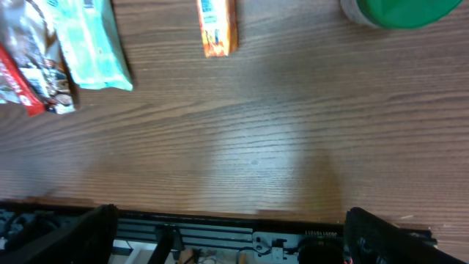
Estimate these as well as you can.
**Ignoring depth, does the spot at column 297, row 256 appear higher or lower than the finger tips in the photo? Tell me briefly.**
The spot at column 297, row 256 is lower in the photo.

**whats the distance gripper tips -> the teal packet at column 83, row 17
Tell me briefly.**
I'd put it at 29.3 cm.

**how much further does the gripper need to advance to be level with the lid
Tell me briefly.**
About 10.7 cm.

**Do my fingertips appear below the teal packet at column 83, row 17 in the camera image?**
Yes.

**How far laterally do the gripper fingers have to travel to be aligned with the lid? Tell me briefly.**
Around 10.9 cm right.

